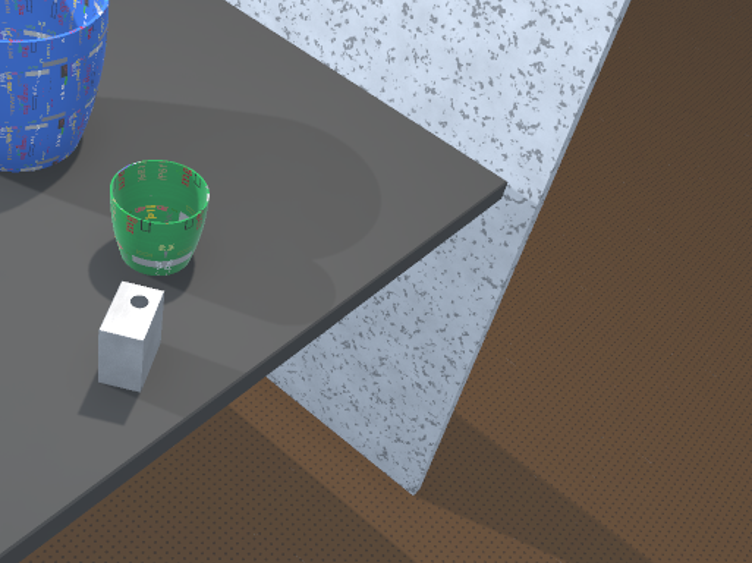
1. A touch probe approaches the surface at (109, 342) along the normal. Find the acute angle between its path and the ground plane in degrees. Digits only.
0
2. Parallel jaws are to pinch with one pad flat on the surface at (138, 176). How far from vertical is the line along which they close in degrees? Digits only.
87
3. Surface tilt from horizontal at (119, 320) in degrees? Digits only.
0
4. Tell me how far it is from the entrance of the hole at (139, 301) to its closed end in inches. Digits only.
0.5
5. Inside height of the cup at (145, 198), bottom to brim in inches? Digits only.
3.1
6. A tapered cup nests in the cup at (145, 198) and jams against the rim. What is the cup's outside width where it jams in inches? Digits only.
3.5
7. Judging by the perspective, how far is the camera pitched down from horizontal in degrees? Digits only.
43
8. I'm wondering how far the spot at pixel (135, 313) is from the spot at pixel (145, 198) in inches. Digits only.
7.5
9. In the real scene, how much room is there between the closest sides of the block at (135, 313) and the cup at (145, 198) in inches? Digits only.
2.7
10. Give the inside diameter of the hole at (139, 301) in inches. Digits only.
0.6
